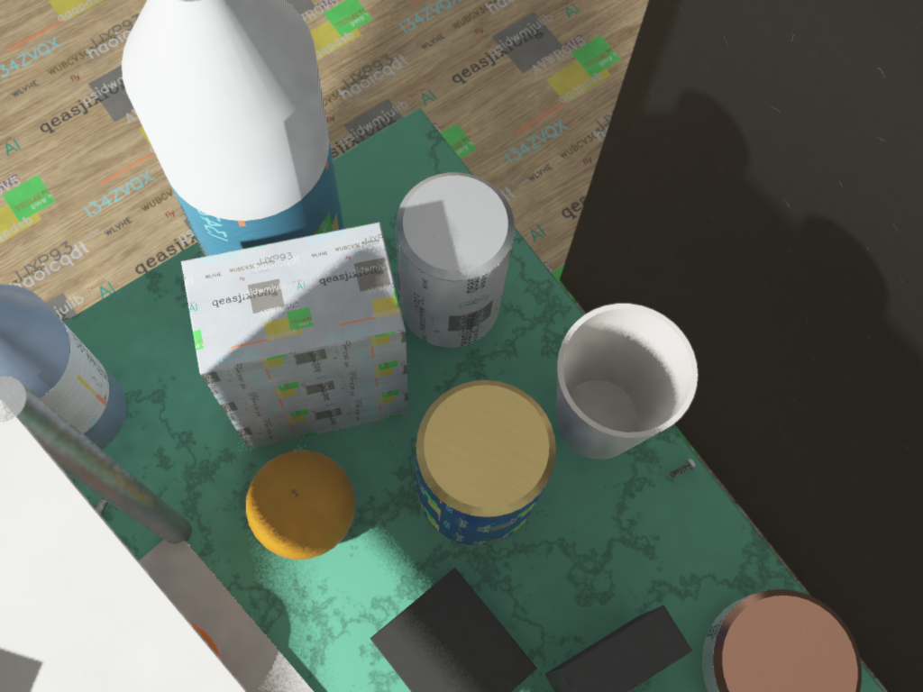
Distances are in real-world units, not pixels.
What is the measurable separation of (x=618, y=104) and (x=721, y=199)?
14.2 centimetres

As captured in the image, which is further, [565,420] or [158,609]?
[565,420]

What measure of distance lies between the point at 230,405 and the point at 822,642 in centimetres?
35.8

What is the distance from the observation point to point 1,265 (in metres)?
1.413

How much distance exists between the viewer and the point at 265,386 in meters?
0.561

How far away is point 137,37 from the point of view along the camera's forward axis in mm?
466

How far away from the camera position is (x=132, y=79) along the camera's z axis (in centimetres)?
47.7

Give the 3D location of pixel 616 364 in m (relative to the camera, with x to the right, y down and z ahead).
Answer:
(0.096, 0.011, 0.665)

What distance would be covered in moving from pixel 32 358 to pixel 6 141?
3.499 feet

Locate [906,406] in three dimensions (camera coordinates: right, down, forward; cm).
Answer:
(36.9, 5.0, 89.1)

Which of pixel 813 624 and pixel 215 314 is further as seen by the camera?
pixel 813 624

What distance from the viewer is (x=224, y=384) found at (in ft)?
1.783

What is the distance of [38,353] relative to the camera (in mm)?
533

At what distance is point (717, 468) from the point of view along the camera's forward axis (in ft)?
4.384

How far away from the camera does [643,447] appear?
680 mm

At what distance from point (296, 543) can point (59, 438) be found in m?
0.214

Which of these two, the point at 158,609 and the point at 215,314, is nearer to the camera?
the point at 158,609

